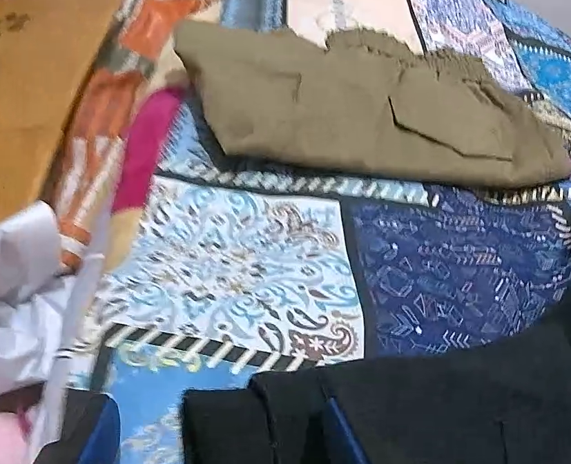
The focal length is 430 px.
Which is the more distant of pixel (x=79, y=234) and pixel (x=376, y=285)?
pixel (x=79, y=234)
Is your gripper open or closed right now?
Open
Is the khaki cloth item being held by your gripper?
No, it isn't
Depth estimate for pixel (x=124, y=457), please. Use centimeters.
12.9
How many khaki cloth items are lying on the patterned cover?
One
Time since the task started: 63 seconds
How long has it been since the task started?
It has been 63 seconds since the task started.
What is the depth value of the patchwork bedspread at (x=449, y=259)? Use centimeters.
26.3
